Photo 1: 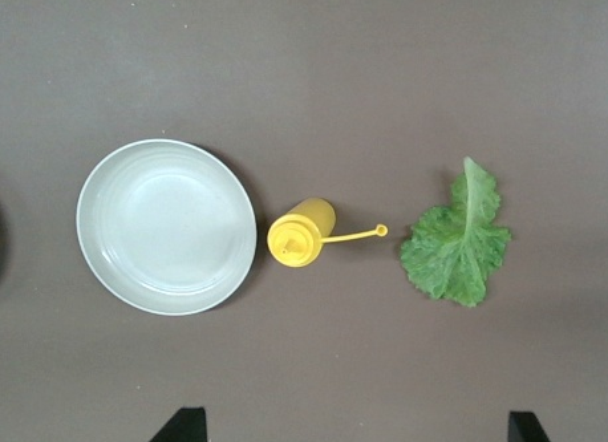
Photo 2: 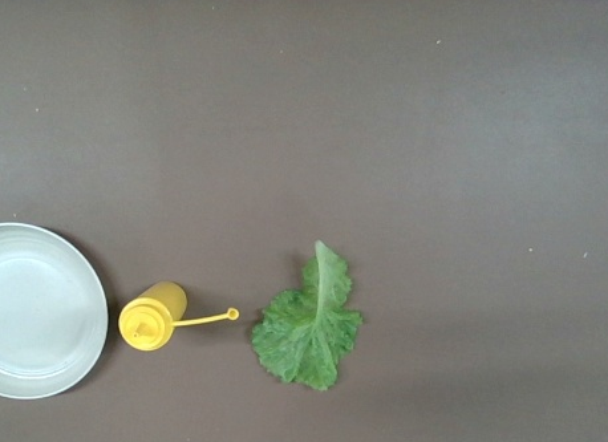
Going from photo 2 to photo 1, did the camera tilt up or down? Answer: down
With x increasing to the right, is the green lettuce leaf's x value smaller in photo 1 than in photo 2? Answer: no
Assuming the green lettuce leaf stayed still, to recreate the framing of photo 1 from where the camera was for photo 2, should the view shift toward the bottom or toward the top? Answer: toward the bottom
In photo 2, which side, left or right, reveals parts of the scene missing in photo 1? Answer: right
